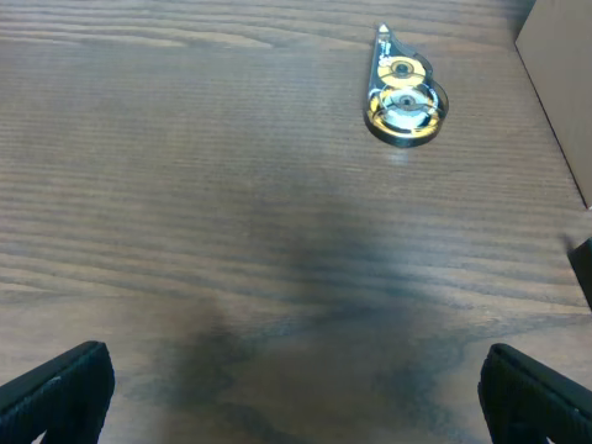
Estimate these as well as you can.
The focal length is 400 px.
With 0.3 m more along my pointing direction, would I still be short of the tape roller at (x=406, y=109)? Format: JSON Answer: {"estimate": false}
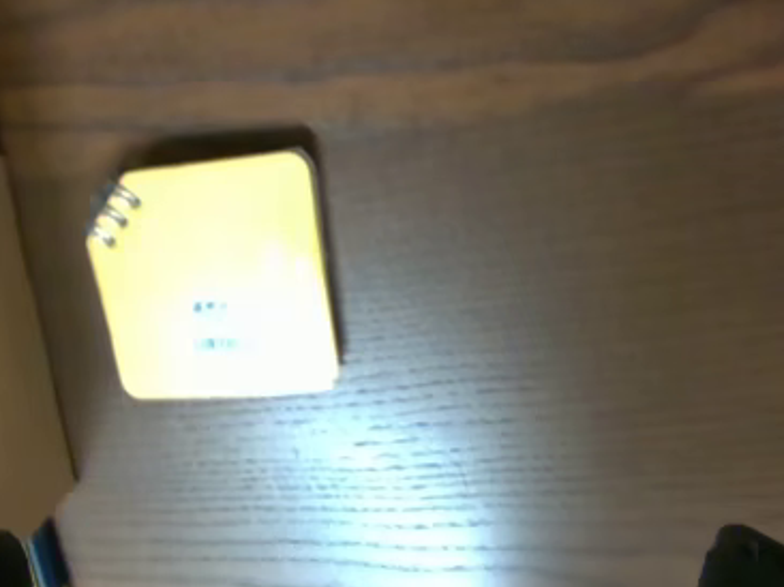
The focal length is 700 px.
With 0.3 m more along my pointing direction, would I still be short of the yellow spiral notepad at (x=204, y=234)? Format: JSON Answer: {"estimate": false}
